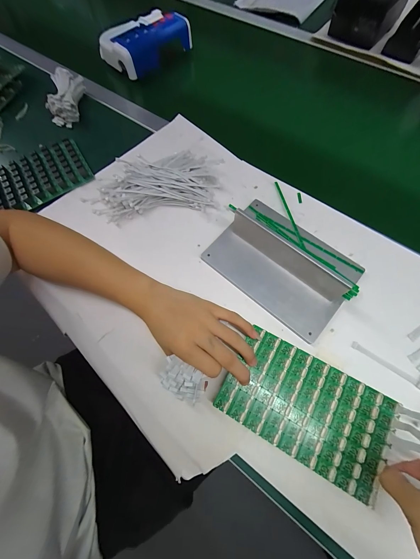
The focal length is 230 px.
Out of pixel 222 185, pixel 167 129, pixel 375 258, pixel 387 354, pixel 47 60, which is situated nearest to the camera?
pixel 387 354

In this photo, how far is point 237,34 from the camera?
0.59 meters

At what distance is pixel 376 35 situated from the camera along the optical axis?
1.764 ft

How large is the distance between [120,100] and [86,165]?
0.18 m

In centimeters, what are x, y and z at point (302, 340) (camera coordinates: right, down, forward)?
(12.4, 8.3, 31.3)

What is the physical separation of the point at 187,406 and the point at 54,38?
42.25 inches

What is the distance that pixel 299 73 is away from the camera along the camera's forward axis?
24.79 inches

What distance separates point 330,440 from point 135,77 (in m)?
0.72

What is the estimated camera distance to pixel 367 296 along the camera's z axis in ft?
1.09

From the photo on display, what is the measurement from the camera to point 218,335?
0.27 m

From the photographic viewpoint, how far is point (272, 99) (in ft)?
2.35

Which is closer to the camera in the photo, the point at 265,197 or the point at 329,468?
the point at 329,468

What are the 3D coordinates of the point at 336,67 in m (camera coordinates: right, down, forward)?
(0.316, -0.529, 0.579)

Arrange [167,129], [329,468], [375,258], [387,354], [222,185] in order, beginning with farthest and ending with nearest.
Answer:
[167,129]
[222,185]
[375,258]
[387,354]
[329,468]

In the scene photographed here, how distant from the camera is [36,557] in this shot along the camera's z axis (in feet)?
0.73

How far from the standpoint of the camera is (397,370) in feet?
0.98

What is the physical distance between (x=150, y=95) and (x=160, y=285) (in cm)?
48.1

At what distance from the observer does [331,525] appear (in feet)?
0.83

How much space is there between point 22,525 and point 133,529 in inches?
7.54

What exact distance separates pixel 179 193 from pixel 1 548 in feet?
1.44

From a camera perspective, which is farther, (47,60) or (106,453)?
(47,60)

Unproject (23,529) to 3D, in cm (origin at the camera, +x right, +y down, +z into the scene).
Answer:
(-18.2, 24.3, 22.6)
